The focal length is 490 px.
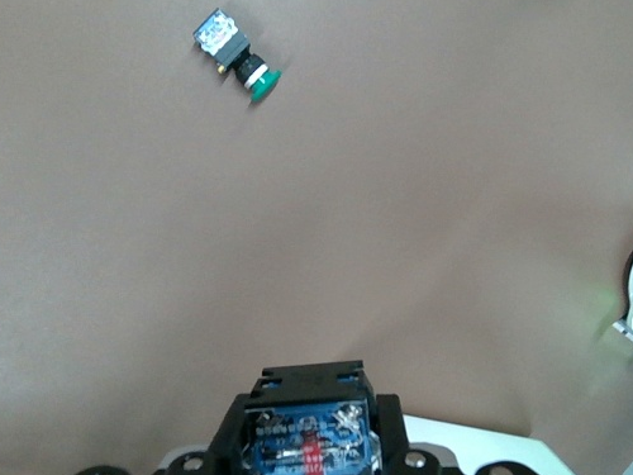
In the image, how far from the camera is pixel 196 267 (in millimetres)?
518

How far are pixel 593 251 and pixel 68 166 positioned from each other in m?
0.598

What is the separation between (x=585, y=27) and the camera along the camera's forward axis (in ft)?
1.696

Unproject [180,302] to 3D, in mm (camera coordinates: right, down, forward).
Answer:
(-142, 68, 525)

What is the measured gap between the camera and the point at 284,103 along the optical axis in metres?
0.489

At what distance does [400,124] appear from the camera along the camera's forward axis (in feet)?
1.682

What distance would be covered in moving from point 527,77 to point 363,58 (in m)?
0.186

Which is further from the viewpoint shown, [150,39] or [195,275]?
[195,275]

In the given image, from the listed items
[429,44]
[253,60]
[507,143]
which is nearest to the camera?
[253,60]

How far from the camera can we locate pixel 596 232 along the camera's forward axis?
1.924 ft

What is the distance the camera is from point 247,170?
500 millimetres

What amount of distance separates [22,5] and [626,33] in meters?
0.606

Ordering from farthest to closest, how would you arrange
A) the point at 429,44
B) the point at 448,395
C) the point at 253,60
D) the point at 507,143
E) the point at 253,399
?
the point at 448,395
the point at 507,143
the point at 429,44
the point at 253,60
the point at 253,399

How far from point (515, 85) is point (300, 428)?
0.497m

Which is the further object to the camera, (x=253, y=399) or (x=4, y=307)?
(x=4, y=307)

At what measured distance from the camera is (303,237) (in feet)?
1.732

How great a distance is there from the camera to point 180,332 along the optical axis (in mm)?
534

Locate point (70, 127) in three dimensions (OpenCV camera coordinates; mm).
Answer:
(-226, -101, 465)

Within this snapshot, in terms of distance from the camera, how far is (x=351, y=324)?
564 millimetres

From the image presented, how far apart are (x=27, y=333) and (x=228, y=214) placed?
234 mm

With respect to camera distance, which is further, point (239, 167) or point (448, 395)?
point (448, 395)

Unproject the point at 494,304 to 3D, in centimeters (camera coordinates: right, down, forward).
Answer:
(21.9, 8.3, 58.9)

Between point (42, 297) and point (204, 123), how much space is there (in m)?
0.236
